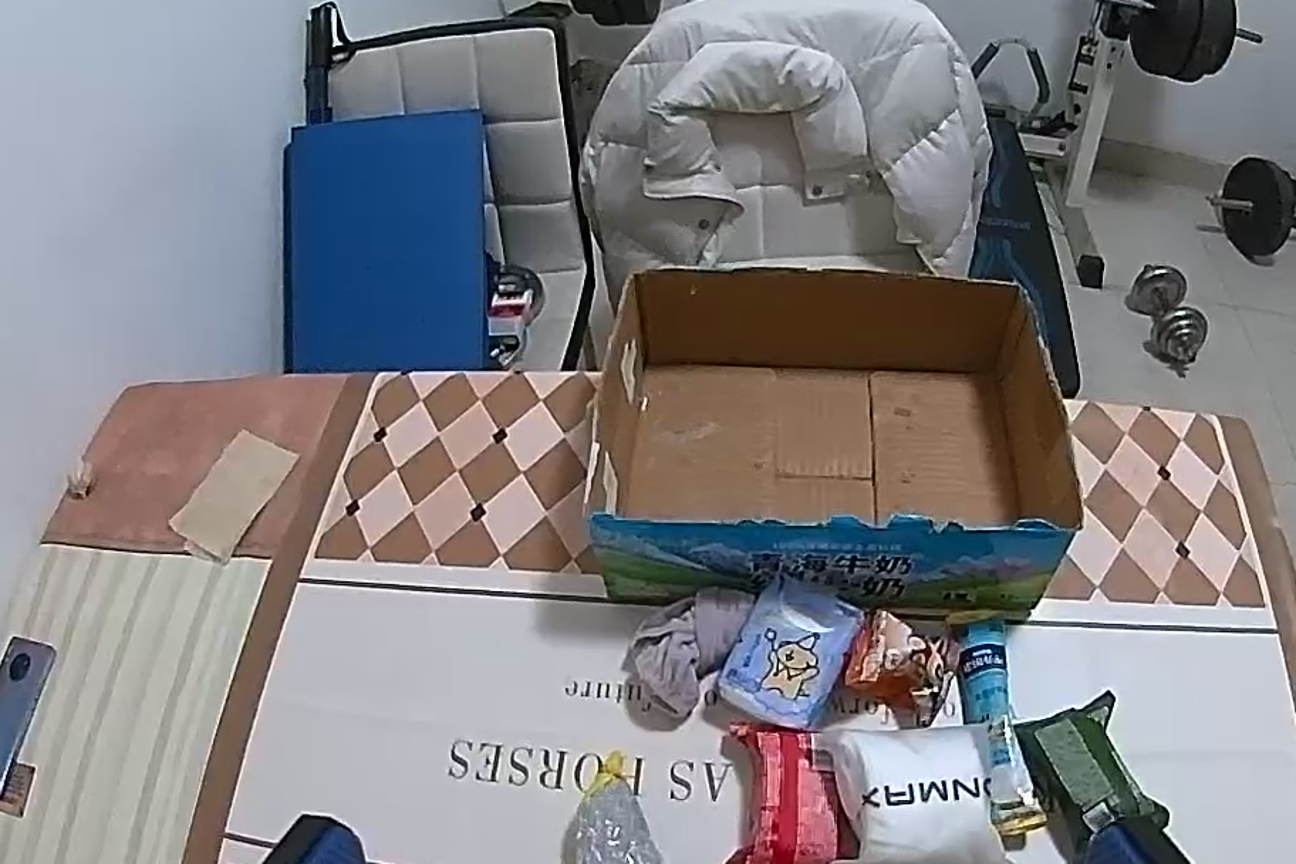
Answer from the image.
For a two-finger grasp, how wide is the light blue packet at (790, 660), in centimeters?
7.1 centimeters

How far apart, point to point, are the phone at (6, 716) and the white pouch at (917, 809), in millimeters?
749 millimeters

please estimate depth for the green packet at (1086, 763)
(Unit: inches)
20.3 inches

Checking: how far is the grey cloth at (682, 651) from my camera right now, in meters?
0.563 meters

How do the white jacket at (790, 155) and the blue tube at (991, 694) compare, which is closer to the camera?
the blue tube

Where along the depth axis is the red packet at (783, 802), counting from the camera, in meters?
0.518 meters

